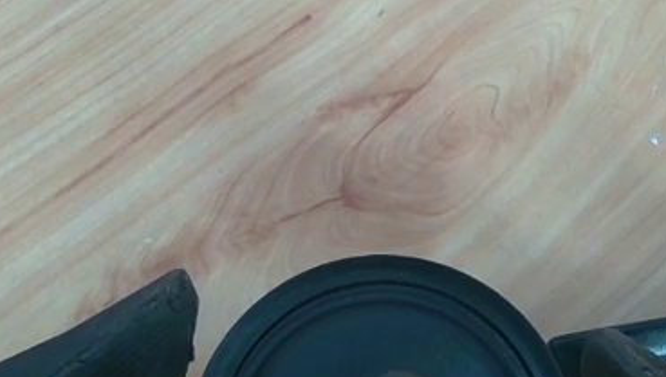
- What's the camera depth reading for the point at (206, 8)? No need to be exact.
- about 27 cm
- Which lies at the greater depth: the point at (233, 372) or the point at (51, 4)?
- the point at (51, 4)
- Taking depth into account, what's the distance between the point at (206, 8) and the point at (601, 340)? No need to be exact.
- about 19 cm
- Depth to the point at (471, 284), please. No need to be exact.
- about 13 cm
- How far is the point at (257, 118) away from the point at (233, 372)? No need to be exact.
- about 15 cm
